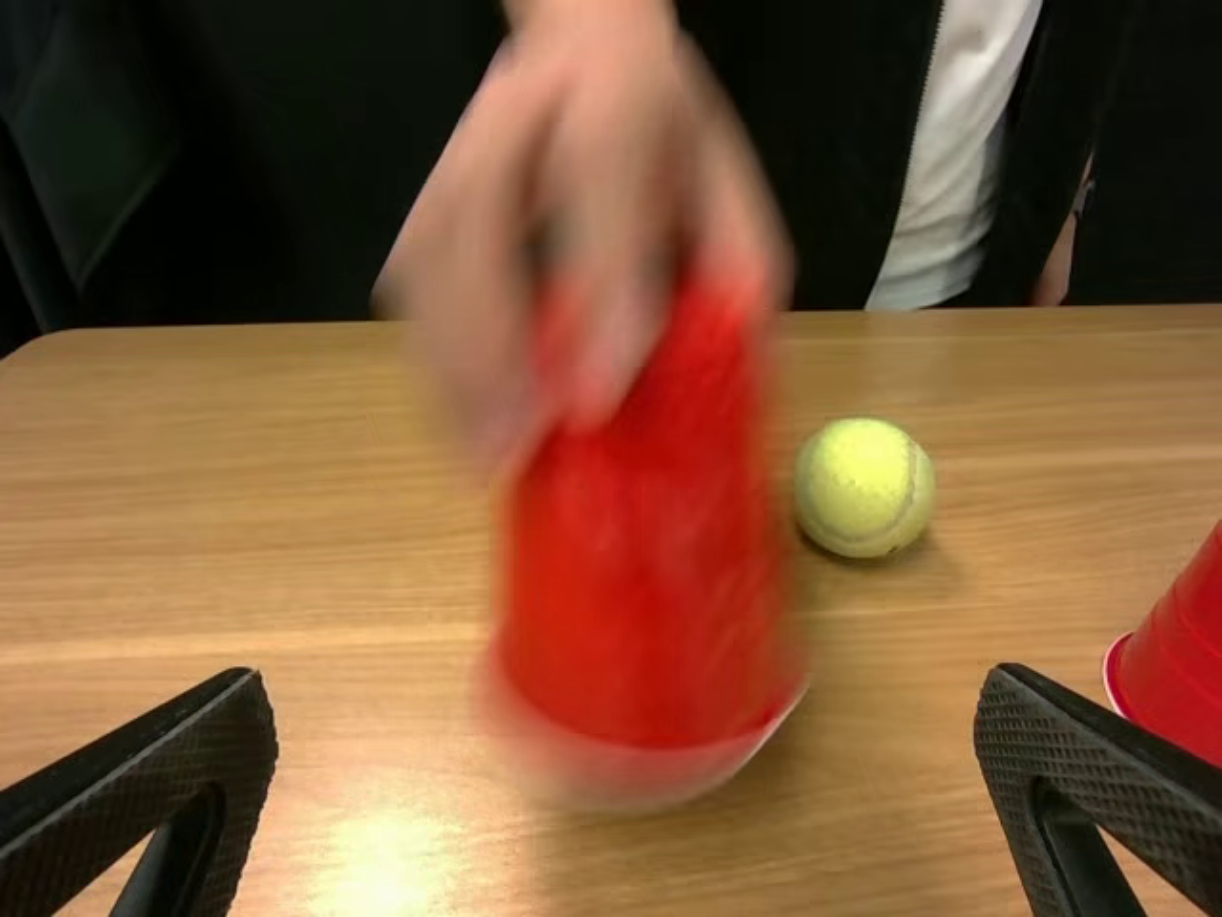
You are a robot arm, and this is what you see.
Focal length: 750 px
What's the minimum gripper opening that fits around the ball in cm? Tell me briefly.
Probably around 6.0 cm.

